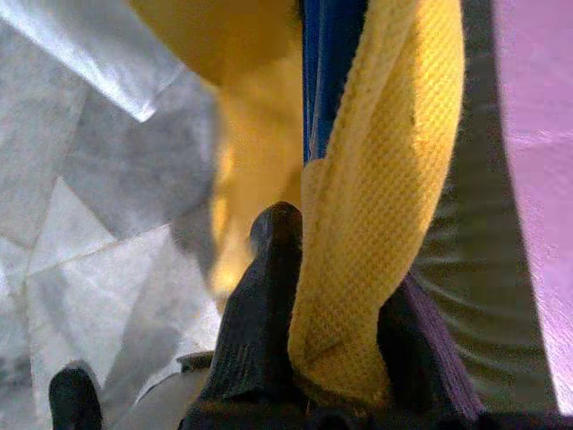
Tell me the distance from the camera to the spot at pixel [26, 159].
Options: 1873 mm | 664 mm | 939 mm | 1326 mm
664 mm
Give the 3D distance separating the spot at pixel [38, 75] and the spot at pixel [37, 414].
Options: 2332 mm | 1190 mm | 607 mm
607 mm
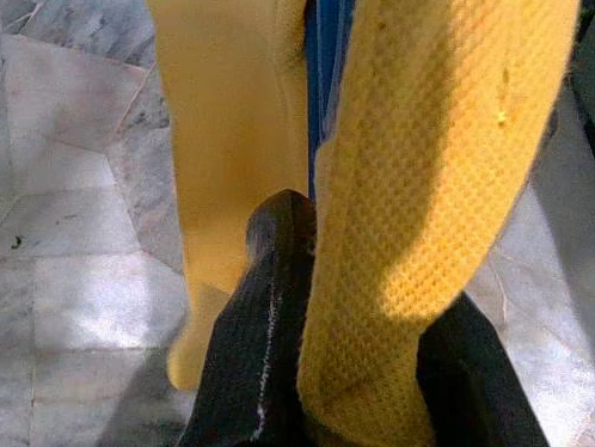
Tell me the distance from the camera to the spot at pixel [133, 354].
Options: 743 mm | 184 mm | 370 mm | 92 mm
743 mm
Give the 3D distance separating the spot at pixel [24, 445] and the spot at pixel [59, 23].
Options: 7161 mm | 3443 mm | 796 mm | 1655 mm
796 mm
